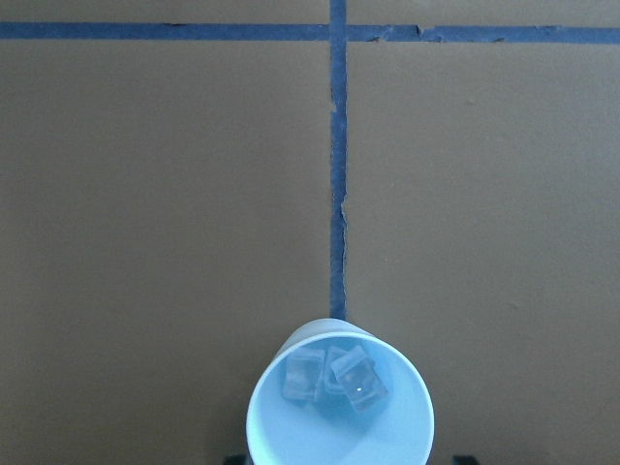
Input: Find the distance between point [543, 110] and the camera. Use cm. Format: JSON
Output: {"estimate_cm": 27.0}
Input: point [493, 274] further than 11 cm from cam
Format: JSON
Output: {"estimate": true}
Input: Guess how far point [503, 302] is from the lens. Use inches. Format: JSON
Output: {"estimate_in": 10.6}
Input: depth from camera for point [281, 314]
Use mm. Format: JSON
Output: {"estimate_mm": 266}
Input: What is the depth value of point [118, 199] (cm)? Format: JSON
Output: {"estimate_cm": 26.2}
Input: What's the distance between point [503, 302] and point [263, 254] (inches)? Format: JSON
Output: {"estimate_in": 5.8}
